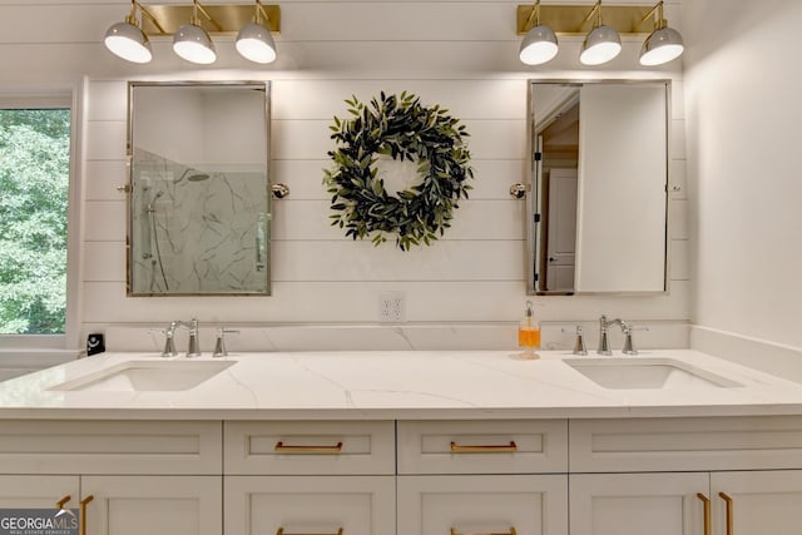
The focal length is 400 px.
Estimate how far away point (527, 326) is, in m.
1.455
